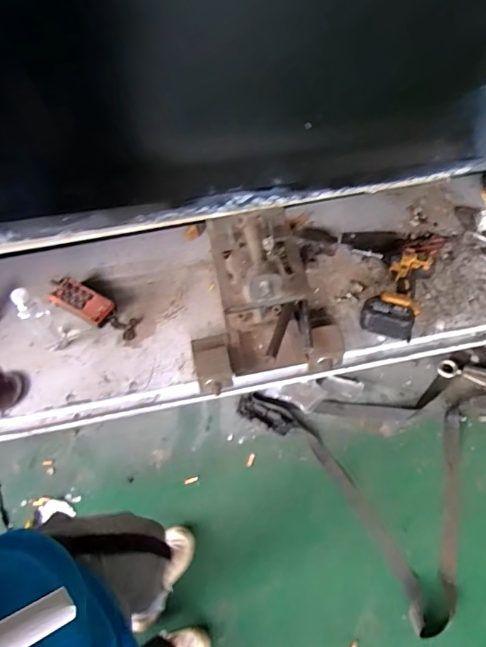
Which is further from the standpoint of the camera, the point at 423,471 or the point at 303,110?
the point at 423,471

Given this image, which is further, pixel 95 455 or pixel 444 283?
pixel 95 455

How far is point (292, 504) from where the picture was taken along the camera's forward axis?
1340 mm

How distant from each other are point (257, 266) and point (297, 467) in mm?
839

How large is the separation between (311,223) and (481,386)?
2.631 feet

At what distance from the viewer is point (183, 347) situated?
42.67 inches

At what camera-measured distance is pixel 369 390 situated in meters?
1.531

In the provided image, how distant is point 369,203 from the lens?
1.312 m

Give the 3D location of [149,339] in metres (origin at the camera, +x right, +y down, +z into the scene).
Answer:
(-0.232, 0.039, 1.109)

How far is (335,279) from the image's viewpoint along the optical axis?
1.165 m

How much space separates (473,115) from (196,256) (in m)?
0.768

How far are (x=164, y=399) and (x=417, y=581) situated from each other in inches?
33.29

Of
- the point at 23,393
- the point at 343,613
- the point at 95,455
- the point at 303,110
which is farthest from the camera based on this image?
the point at 95,455

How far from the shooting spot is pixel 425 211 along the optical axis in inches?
49.41

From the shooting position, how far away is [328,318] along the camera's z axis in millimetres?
1065

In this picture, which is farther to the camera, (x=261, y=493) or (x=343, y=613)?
(x=261, y=493)

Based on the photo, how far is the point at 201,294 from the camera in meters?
1.166

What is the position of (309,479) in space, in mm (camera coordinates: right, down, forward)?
(206, 482, 1382)

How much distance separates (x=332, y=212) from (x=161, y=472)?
3.207 ft

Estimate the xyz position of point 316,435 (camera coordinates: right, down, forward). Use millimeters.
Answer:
(237, 364, 1449)

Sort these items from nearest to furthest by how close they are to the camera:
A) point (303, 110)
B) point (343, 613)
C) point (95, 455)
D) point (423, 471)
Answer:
1. point (303, 110)
2. point (343, 613)
3. point (423, 471)
4. point (95, 455)

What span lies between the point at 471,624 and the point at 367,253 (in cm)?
100.4

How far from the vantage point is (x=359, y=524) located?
1.298 metres
